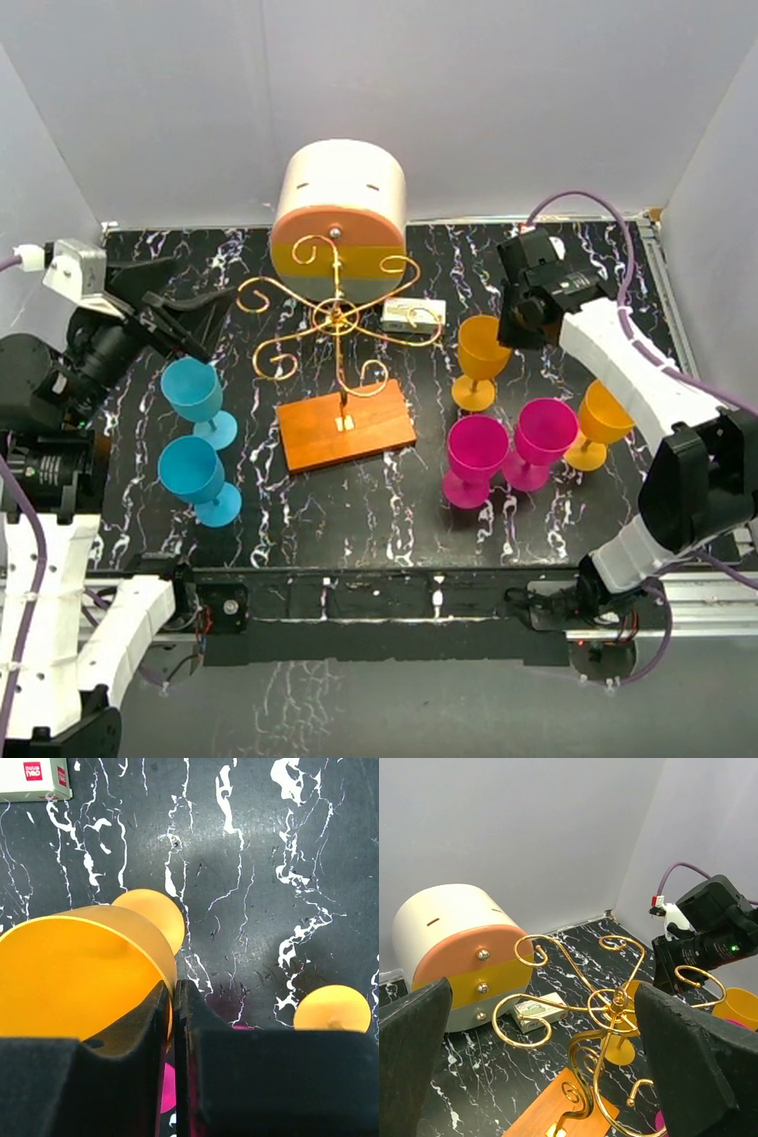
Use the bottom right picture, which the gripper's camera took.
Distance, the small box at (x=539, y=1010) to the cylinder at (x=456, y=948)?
25.1 centimetres
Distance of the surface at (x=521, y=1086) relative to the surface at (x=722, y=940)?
41.0 centimetres
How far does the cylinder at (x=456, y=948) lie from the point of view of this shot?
46.8 centimetres
